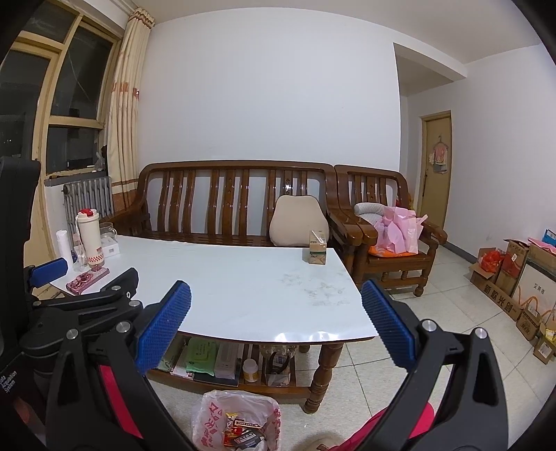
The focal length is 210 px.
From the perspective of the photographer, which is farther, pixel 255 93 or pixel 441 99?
pixel 441 99

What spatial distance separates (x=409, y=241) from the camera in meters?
1.196

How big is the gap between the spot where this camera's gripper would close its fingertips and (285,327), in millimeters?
329

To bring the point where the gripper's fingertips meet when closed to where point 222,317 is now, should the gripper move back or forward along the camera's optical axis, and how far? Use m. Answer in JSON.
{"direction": "forward", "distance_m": 0.296}

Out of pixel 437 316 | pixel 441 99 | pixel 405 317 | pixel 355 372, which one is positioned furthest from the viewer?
pixel 441 99

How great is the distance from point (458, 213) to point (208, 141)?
9.985 ft

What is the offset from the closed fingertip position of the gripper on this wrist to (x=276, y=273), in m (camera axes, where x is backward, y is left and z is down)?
(-0.500, 0.008, 0.116)

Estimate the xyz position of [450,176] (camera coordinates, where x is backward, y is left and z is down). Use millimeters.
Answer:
(-2232, -2416, -650)

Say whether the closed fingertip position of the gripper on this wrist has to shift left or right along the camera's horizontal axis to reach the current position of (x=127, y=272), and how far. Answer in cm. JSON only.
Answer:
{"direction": "left", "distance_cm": 12.0}

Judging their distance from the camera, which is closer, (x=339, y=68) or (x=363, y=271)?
(x=363, y=271)

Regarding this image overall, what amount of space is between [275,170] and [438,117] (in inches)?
111.56

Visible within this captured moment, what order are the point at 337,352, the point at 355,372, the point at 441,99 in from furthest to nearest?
the point at 441,99
the point at 355,372
the point at 337,352

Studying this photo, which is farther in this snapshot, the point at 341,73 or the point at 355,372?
the point at 341,73

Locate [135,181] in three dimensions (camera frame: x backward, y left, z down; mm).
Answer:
(-1554, 1255, -364)

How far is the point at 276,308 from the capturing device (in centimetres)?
46.7

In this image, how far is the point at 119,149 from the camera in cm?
129.3

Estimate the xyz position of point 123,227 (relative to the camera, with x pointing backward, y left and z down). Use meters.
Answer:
(-1.335, 1.190, 0.037)

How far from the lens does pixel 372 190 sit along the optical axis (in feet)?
5.495

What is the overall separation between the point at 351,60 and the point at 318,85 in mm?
462

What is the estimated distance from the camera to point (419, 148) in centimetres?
286.5

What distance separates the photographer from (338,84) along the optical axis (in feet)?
4.989

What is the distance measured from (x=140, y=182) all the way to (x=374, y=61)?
7.921 ft

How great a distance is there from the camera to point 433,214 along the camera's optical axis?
2695 mm

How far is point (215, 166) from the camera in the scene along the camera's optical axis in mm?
1633

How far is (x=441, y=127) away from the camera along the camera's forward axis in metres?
2.284

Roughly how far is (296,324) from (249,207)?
1.377 m

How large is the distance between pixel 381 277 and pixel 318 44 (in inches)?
78.96
